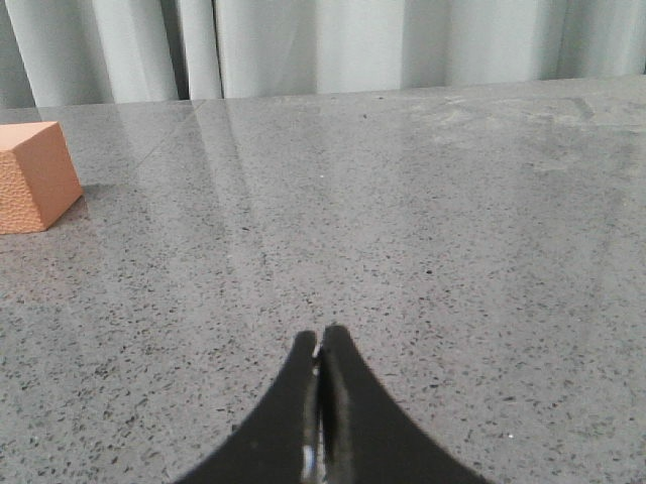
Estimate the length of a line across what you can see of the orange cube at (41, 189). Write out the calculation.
Actual size: about 7.9 cm
Edges: (41, 122), (41, 231)
Apparent size = 231 - 122 = 109 px
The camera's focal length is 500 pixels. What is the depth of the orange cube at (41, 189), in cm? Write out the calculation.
Depth = focal length * actual size / apparent size = 500 * 7.9 / 109 = 36.2 cm
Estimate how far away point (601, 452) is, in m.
0.173
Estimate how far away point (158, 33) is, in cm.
62.6
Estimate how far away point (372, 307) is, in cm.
25.1
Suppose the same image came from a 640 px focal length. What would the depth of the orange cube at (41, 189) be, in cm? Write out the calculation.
Depth = focal length * actual size / apparent size = 640 * 7.9 / 109 = 46.4 cm
